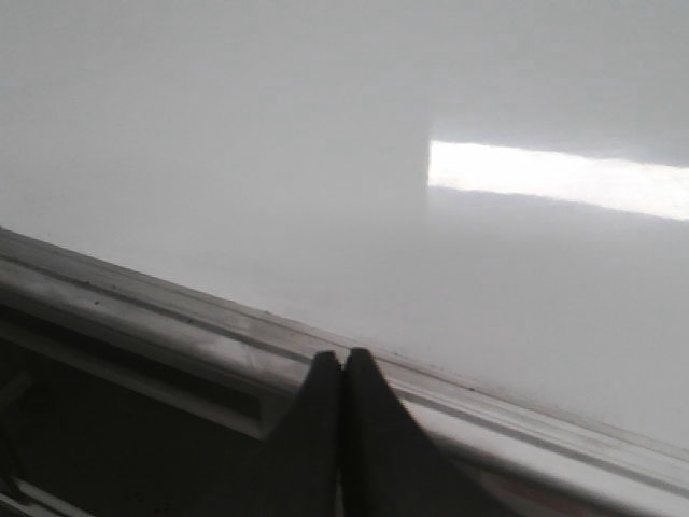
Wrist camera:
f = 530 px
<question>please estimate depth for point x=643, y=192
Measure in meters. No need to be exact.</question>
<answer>~0.16 meters.</answer>
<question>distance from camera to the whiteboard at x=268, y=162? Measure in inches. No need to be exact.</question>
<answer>~7 inches.</answer>
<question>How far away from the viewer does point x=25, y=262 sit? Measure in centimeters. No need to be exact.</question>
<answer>~20 centimeters.</answer>
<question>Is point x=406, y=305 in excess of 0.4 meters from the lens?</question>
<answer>Nope.</answer>
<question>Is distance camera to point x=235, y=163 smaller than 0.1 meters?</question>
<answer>Nope.</answer>
